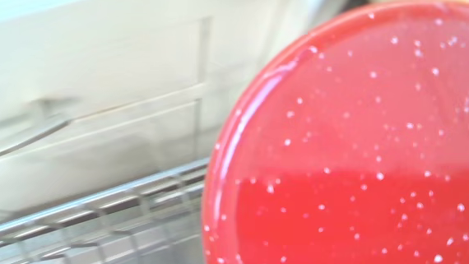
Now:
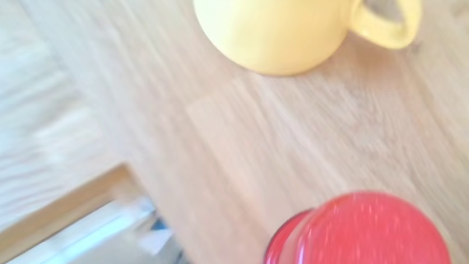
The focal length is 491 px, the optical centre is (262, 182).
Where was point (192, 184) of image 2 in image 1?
out of view
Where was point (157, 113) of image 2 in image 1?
out of view
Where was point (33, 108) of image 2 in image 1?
out of view
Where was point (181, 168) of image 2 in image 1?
out of view
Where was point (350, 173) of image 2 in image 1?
out of view
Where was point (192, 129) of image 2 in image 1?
out of view
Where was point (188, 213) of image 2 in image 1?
out of view
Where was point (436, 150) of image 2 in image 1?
out of view
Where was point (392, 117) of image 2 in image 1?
out of view
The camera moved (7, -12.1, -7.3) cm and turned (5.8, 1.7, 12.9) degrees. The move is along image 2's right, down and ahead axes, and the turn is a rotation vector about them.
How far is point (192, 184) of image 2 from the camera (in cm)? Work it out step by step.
In image 1: out of view, so can't triangulate
Estimated depth: about 32.3 cm
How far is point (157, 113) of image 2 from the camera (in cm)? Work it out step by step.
In image 1: out of view, so can't triangulate
Estimated depth: about 33.2 cm
